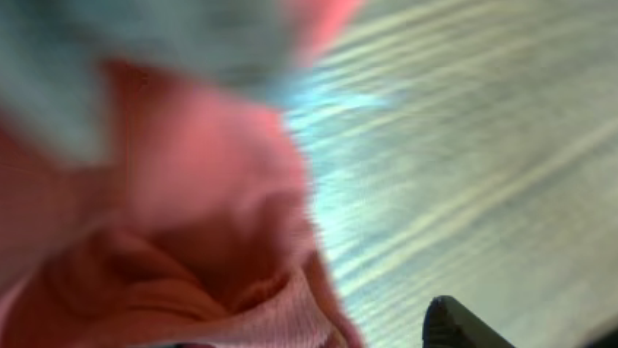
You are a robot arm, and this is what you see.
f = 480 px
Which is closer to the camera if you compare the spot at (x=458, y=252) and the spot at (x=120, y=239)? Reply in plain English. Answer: For the spot at (x=458, y=252) versus the spot at (x=120, y=239), closer to the camera is the spot at (x=120, y=239).
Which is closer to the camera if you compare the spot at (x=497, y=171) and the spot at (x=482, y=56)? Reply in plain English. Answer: For the spot at (x=497, y=171) versus the spot at (x=482, y=56), closer to the camera is the spot at (x=482, y=56).
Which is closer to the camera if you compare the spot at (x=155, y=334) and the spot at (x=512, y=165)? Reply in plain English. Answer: For the spot at (x=155, y=334) versus the spot at (x=512, y=165), closer to the camera is the spot at (x=155, y=334).
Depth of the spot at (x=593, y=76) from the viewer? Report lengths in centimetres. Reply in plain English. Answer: Relative to the camera, the spot at (x=593, y=76) sits at a depth of 17.0 centimetres.
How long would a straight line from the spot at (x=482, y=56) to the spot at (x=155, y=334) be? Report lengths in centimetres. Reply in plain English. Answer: The spot at (x=482, y=56) and the spot at (x=155, y=334) are 12.0 centimetres apart.
